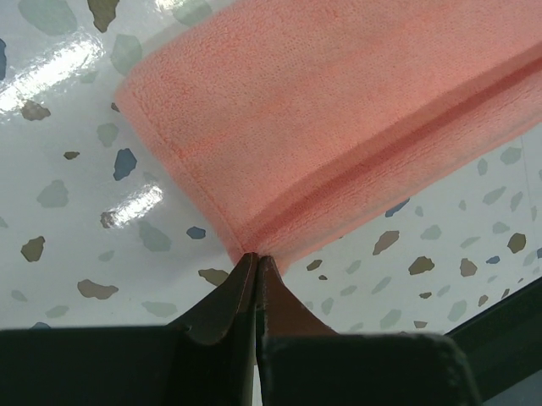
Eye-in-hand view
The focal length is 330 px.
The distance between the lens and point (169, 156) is 15 cm.
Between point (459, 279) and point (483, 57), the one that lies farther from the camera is point (459, 279).
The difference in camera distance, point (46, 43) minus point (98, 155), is -2 cm.
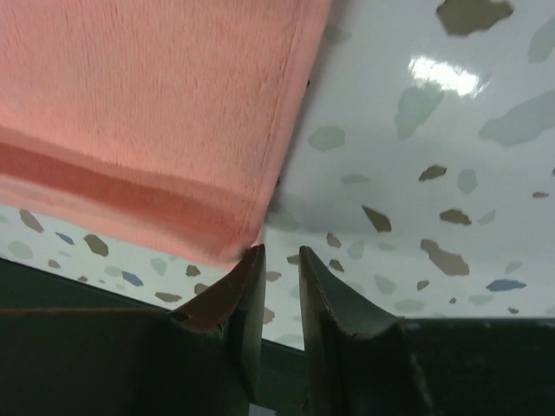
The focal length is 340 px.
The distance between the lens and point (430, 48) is 10 cm.
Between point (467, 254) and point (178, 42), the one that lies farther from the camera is point (467, 254).
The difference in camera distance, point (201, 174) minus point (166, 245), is -3 cm.
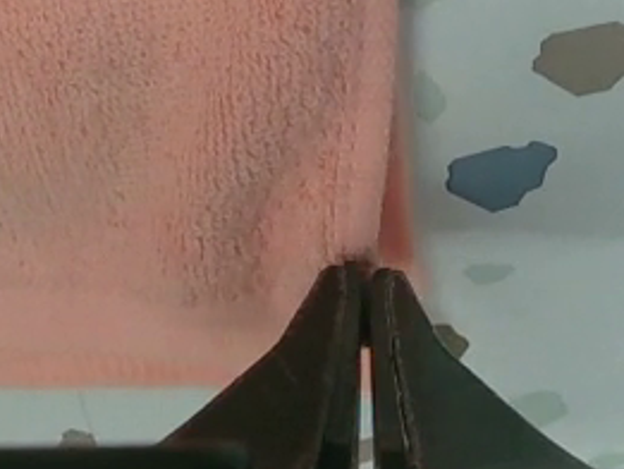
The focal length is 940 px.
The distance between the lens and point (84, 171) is 16 cm.
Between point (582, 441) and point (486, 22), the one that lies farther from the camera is point (582, 441).
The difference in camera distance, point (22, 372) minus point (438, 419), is 11 cm.
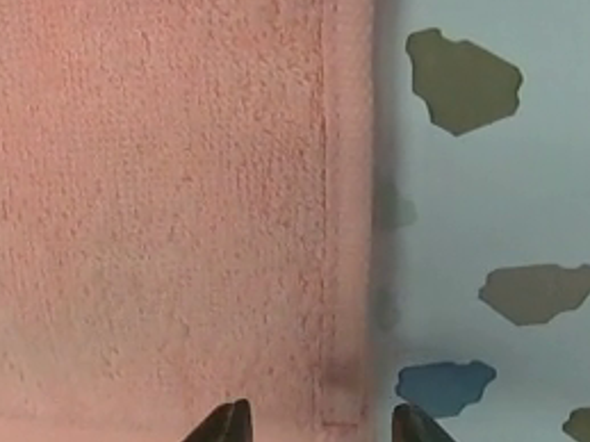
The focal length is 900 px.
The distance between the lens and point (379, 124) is 15 cm.
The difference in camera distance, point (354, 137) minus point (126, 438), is -4 cm.
